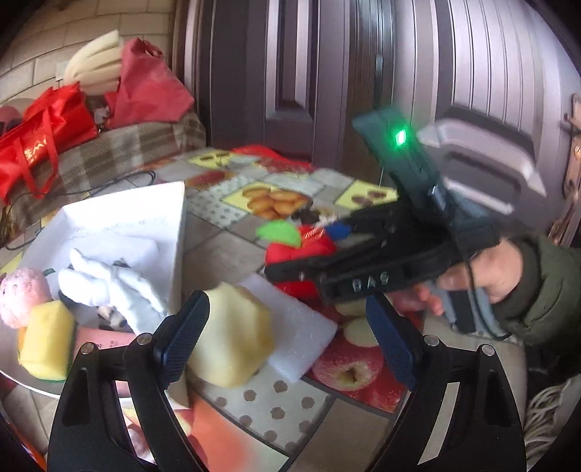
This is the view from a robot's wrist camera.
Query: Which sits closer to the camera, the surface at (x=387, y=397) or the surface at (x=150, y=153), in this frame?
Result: I'd say the surface at (x=387, y=397).
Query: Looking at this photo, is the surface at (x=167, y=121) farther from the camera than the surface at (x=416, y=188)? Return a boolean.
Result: True
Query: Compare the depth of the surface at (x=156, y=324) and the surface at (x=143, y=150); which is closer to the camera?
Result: The surface at (x=156, y=324), it seems.
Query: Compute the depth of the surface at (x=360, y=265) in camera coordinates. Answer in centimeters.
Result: 12.6 cm, roughly.
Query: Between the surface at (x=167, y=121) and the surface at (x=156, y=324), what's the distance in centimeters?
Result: Close to 67.7 cm.
